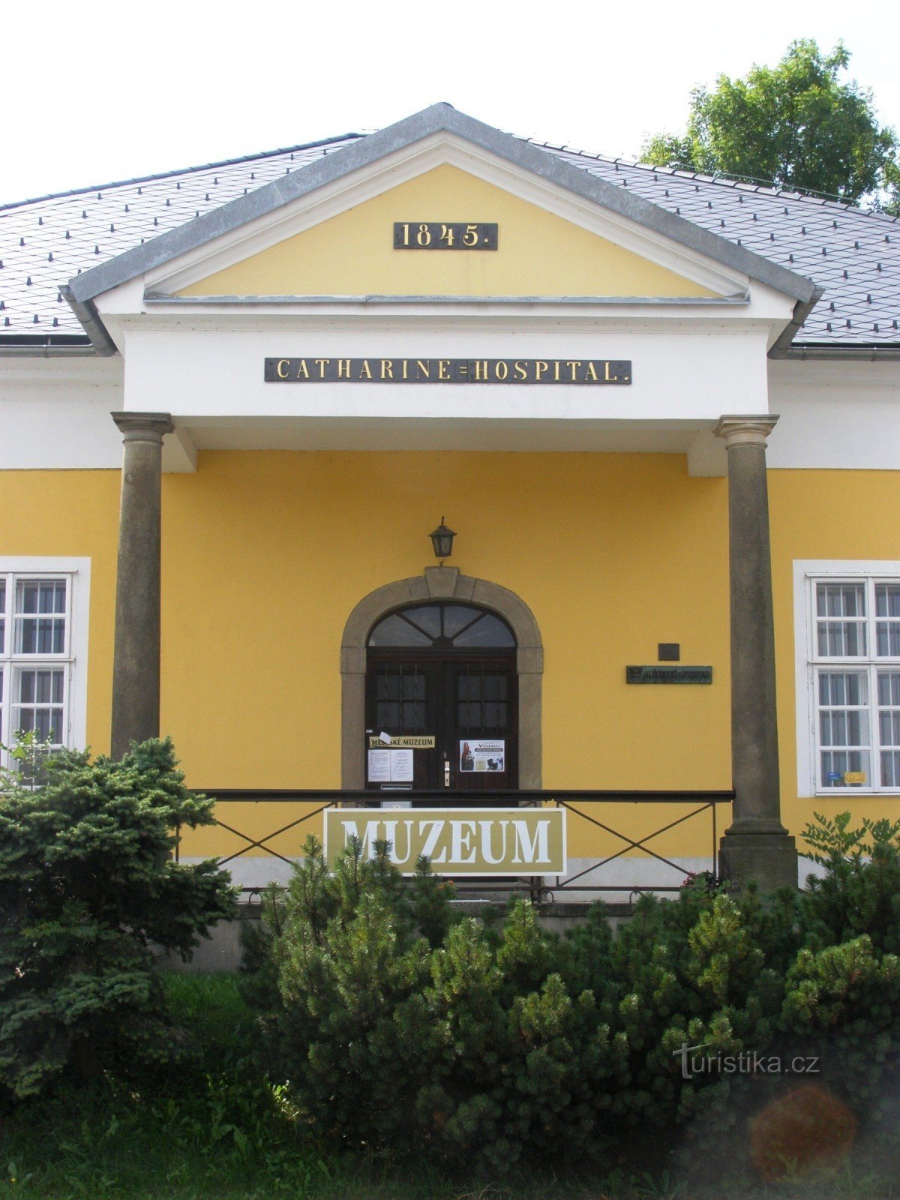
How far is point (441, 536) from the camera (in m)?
11.250
